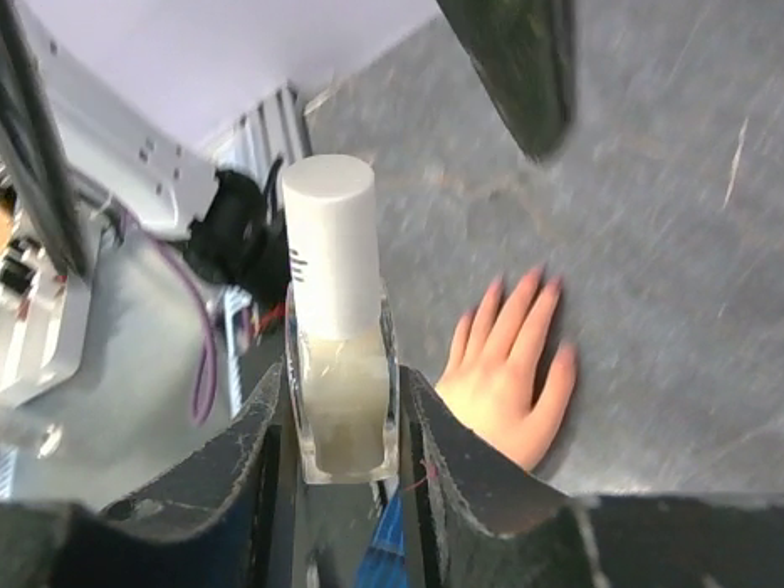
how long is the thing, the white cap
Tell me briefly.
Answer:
Approximately 3.3 cm.
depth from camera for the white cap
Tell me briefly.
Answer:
Estimated at 10.7 cm.
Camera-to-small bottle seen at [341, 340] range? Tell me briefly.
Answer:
Somewhere near 12.3 cm.
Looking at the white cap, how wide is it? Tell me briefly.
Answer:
The white cap: about 1.5 cm.
